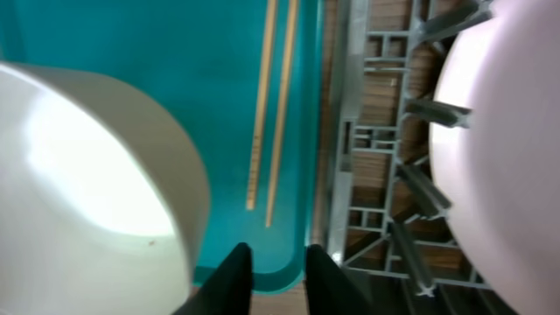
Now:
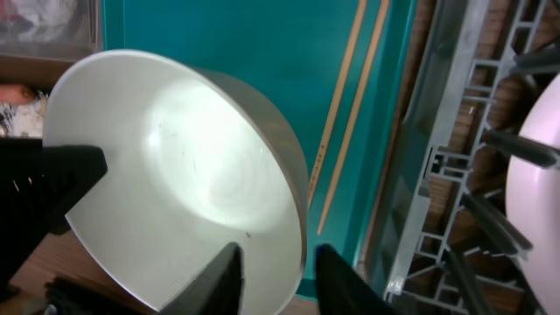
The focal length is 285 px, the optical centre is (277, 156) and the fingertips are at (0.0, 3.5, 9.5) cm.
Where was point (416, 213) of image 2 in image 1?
[341, 189]
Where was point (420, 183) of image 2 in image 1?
[340, 159]
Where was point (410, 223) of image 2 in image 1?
[338, 200]
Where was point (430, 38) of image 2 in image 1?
[338, 14]
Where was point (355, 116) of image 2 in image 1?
[284, 103]
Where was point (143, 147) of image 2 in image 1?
[27, 168]
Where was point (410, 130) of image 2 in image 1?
[334, 109]
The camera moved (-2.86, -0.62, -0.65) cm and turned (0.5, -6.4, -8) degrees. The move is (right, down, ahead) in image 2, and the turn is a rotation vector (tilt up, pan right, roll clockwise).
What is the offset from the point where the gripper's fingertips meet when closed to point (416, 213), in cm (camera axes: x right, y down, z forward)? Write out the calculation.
In image 1: (341, 189)
Lens distortion: small
Corrected for the turn = (341, 189) rotated by (-0.5, 6.4, 8) degrees = (370, 204)
Shift in x = 370 - 416 = -46 px
Pixels from centre = 370 - 277 = 93 px
Depth = (focal length * move right - pixels from centre * move ahead) / shift = (285 * (-2.86) - 93 * (-0.65)) / (-46) = (-815.1 - (-60.45)) / (-46) = -754.65 / (-46) = 16.4 cm
Right of the camera ~ 8.1 cm
Down from the camera ~ 3.4 cm
From the fingertips = (right, down, depth) - fingertips = (8.1, 3.4, 16.4) - (0.0, 3.5, 9.5) = (8.1, -0.1, 6.9) cm
Between the fingers? no
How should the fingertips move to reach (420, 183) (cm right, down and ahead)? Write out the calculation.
In image 1: (340, 159)
Lens distortion: small
Corrected for the turn = (340, 159) rotated by (-0.5, 6.4, 8) degrees = (373, 173)
Shift in x = 373 - 420 = -47 px
Pixels from centre = 373 - 277 = 96 px
Depth = (focal length * move right - pixels from centre * move ahead) / shift = (285 * (-2.86) - 96 * (-0.65)) / (-47) = (-815.1 - (-62.4)) / (-47) = -752.7 / (-47) = 16.0 cm
Right of the camera = (x - centre x) * depth / focal length = (420 - 277) * 16.0 / 285 = 8.0 cm
Down from the camera = (y - centre y) * depth / focal length = (183 - 156) * 16.0 / 285 = 1.5 cm
From the fingertips = (right, down, depth) - fingertips = (8.0, 1.5, 16.0) - (0.0, 3.5, 9.5) = (8.0, -2.0, 6.5) cm
Between the fingers? no
